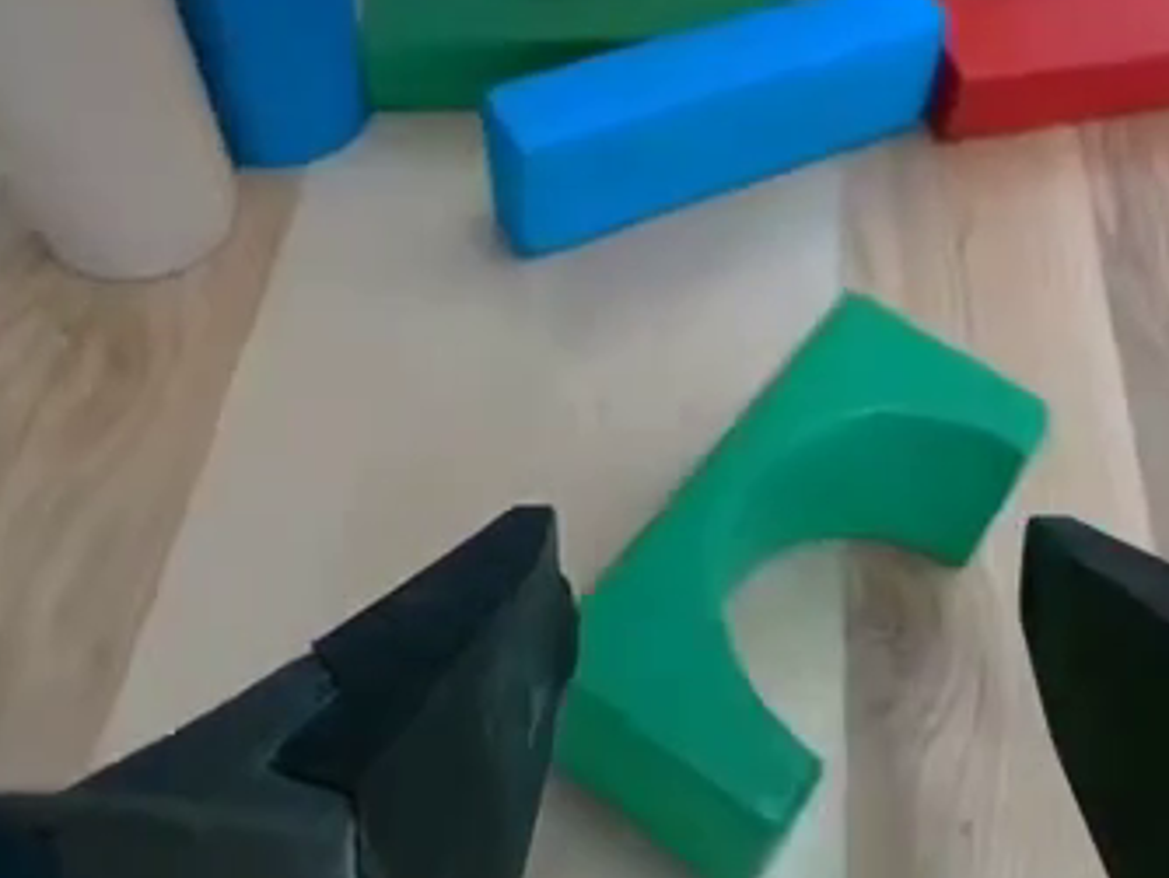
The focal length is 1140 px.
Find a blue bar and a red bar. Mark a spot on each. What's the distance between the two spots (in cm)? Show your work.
Blue bar: at (635, 131), depth ≈ 16.8 cm
Red bar: at (1156, 36), depth ≈ 19.9 cm
Offset in the image plane ≈ 9.2 cm
Depth offset = 19.9 - 16.8 = 3.1 cm
Total distance = √(offset in the image plane² + depth offset²) = √(9.2² + 3.1²) = 9.7 cm
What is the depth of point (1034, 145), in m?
0.202
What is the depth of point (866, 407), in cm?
13.1
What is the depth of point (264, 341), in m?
0.167
